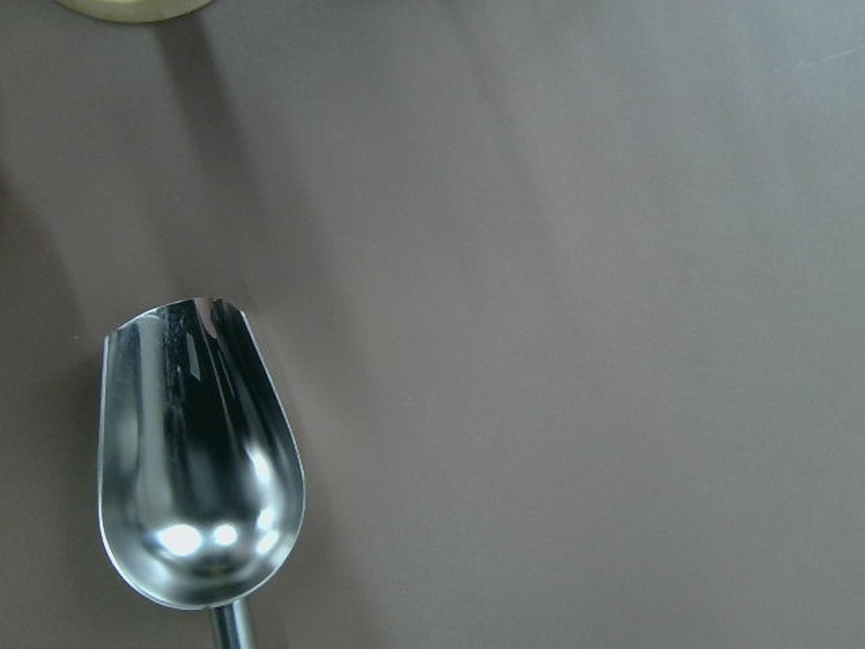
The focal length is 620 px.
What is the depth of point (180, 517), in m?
0.304
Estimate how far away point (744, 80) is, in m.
0.347
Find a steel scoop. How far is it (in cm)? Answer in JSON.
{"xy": [195, 472], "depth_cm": 30.8}
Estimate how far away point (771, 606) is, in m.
0.359
